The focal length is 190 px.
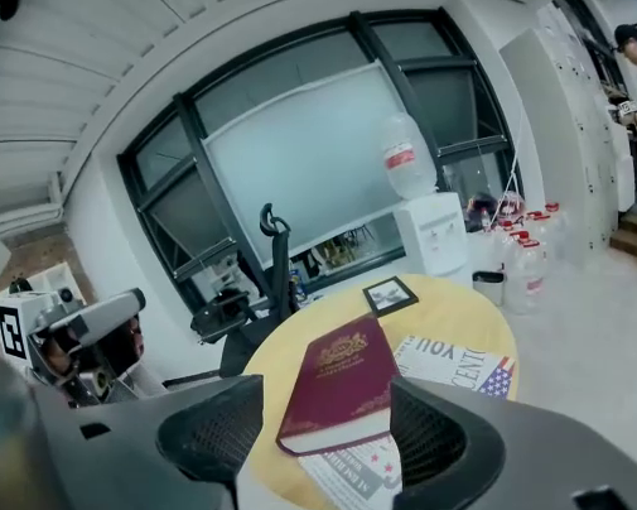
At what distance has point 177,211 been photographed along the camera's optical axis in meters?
1.66

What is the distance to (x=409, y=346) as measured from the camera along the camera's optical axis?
0.26 metres

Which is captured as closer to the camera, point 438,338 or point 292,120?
point 438,338

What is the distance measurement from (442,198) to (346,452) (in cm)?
111.0

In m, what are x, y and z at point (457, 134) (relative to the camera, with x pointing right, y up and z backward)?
(1.256, 1.170, -1.431)

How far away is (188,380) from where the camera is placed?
1.69 m

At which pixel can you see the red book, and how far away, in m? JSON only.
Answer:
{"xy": [343, 381], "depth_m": 0.203}

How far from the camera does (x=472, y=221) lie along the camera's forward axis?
1.50 meters

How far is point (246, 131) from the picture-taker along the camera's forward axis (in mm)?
1429

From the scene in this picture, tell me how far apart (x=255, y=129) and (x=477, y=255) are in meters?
1.99

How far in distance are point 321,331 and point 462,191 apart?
2023 millimetres

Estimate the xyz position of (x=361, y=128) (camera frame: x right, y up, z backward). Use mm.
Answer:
(325, 1015, -1396)

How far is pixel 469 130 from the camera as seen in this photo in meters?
1.41

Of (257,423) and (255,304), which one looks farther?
(255,304)

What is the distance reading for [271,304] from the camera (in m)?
1.60

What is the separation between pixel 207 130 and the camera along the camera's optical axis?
1.50 metres

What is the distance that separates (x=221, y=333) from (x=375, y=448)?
81.1cm
